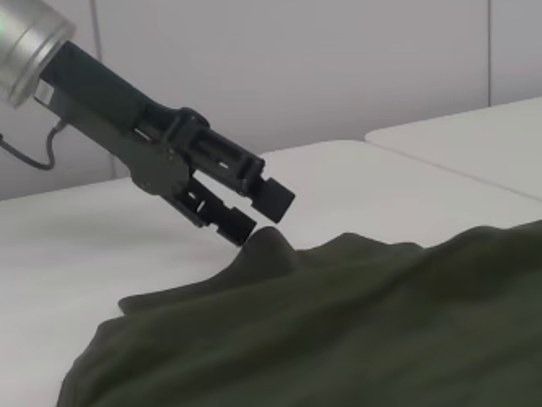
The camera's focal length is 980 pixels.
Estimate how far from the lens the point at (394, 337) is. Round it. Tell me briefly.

The camera sees the point at (394, 337) at a depth of 0.47 meters.

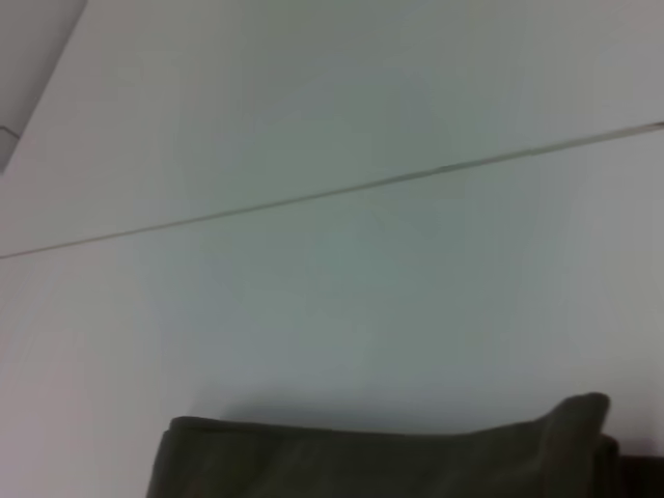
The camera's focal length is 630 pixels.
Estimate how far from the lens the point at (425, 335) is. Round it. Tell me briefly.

The camera sees the point at (425, 335) at a depth of 0.31 meters.

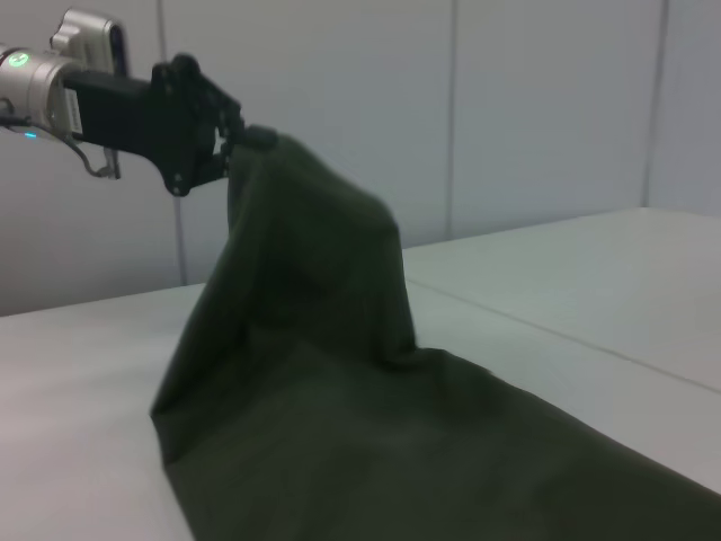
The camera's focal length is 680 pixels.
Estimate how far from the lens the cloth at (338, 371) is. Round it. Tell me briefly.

The camera sees the cloth at (338, 371) at a depth of 0.51 meters.

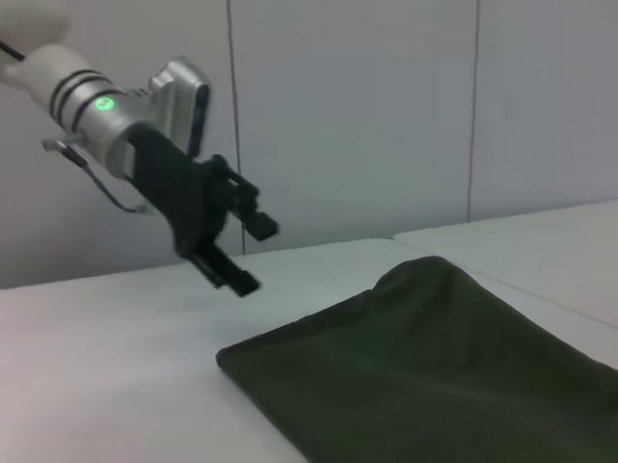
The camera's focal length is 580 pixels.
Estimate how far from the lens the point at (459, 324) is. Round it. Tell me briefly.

The camera sees the point at (459, 324) at a depth of 0.53 meters.

